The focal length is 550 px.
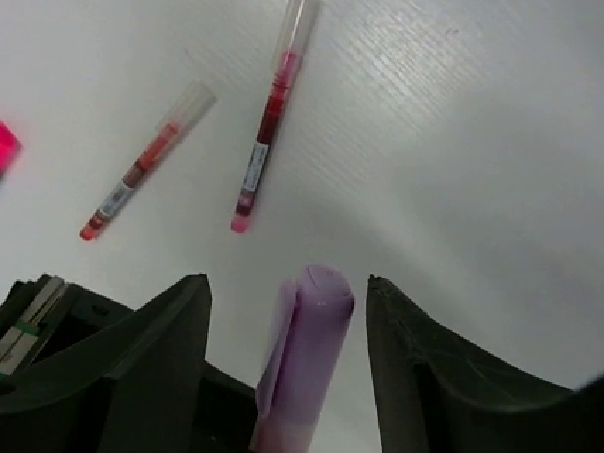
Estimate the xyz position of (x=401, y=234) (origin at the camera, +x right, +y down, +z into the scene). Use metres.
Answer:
(0.056, 0.005, 0.309)

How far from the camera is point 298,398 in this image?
15.1 cm

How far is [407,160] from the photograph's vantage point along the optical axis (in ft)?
0.97

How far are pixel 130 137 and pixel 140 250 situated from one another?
0.08m

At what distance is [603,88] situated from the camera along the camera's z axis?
0.26 meters

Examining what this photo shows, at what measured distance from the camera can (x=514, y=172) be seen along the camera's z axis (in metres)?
0.28

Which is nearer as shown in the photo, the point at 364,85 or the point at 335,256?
the point at 364,85

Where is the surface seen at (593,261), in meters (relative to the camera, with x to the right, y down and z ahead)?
(0.148, 0.018, 0.278)

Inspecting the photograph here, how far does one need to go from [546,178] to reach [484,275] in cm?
6.1

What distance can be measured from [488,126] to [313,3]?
112 mm

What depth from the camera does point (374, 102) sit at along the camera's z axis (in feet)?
0.97

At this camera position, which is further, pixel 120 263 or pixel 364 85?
pixel 120 263

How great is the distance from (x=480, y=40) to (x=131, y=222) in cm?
24.3

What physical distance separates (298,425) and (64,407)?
0.327ft

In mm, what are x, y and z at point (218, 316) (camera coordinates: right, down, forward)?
(-56, 60, 368)

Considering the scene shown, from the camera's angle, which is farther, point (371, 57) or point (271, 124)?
point (271, 124)

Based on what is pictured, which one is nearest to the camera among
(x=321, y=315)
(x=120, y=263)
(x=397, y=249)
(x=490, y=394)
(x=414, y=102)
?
(x=490, y=394)

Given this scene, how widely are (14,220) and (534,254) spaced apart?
14.02 inches

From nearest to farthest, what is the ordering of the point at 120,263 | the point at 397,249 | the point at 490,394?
the point at 490,394 → the point at 397,249 → the point at 120,263

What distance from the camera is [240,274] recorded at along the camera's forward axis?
353mm

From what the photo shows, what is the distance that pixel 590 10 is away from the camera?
250mm

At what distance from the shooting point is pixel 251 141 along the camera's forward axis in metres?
0.33

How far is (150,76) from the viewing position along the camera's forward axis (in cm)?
33.9
